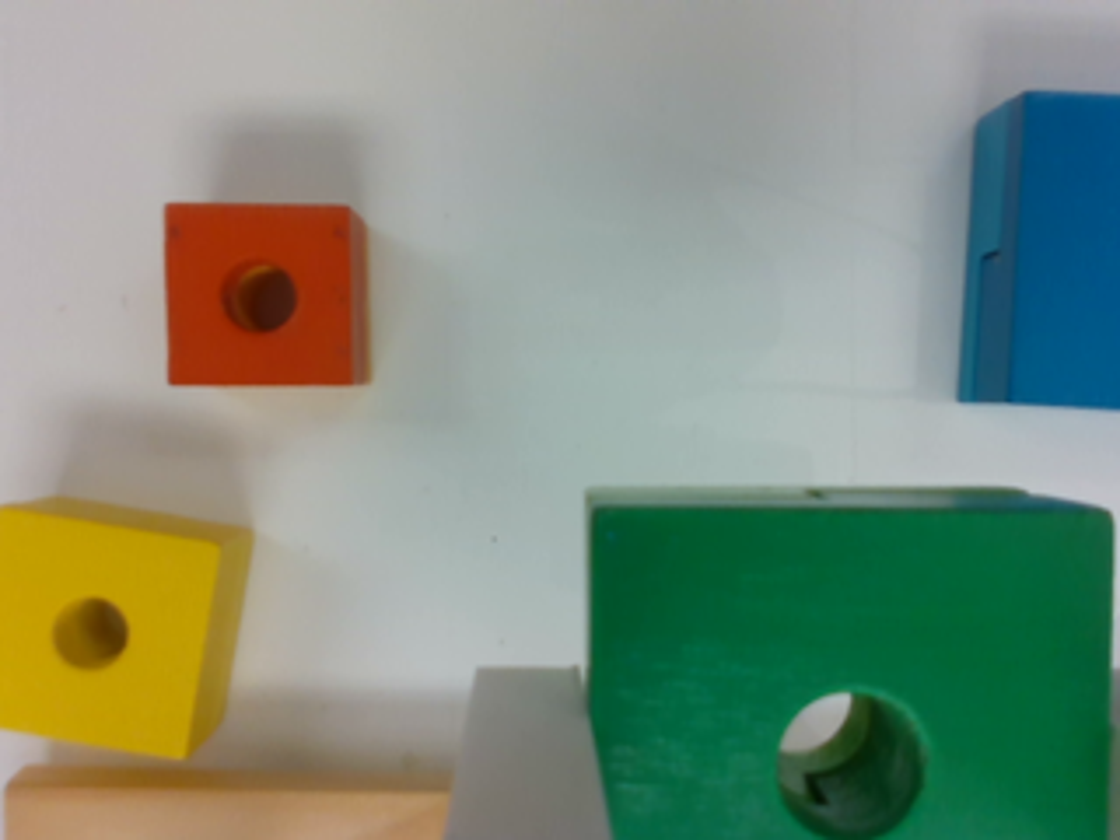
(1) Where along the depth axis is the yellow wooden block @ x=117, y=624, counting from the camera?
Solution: 0.259 m
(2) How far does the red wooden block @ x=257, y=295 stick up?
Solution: 0.029 m
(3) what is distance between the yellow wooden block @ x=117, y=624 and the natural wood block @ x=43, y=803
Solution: 0.042 m
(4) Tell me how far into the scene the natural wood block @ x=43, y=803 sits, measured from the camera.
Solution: 0.248 m
